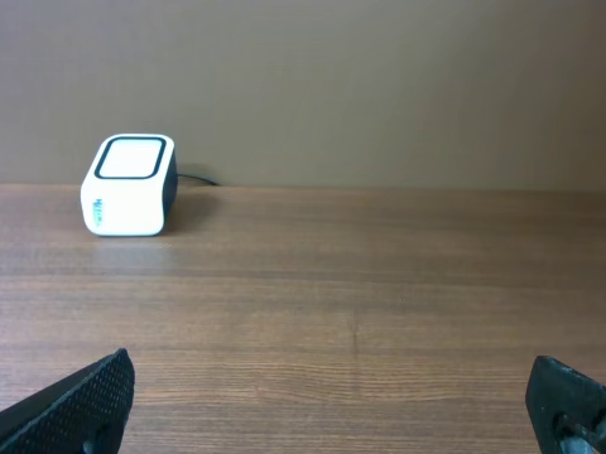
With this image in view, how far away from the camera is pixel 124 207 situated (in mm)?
483

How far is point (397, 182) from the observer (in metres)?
0.641

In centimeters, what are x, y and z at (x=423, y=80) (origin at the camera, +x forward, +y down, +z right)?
(56.5, -20.7, 17.0)

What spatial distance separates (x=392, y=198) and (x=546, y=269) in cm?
23.6

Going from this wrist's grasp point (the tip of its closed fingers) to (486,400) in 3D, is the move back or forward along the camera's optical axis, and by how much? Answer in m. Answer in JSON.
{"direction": "forward", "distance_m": 0.198}

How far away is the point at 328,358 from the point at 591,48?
0.563 metres

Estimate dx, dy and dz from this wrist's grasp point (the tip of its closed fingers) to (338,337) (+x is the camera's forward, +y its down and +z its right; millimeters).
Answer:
(258, 61, 25)

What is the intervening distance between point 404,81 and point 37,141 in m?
0.531

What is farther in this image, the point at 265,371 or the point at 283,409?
the point at 265,371

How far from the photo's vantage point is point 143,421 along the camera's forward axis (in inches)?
11.12

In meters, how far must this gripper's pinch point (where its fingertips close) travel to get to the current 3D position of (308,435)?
0.205

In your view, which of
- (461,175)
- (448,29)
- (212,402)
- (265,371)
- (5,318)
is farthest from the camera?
(461,175)

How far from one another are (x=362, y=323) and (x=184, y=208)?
1.039 feet

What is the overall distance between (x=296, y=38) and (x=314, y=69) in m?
0.047

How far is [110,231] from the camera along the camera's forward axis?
0.496 m

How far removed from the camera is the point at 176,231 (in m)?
0.518

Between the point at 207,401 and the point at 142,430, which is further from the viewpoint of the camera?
the point at 207,401

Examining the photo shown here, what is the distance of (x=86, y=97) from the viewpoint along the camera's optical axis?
0.578 meters

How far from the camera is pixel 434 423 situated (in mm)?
278

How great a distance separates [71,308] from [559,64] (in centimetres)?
67.1

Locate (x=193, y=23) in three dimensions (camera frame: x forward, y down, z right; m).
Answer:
(0.531, -0.261, -0.139)

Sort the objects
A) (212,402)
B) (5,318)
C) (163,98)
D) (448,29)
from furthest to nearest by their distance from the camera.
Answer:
1. (163,98)
2. (448,29)
3. (5,318)
4. (212,402)

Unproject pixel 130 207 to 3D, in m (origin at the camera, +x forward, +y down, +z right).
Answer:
(0.484, -0.023, -0.197)

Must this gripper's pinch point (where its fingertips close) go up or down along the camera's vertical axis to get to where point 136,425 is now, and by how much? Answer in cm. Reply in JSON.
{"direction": "down", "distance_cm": 9.9}

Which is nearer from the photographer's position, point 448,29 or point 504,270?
point 504,270

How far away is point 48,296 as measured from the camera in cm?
40.1

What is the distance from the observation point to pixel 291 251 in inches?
18.81
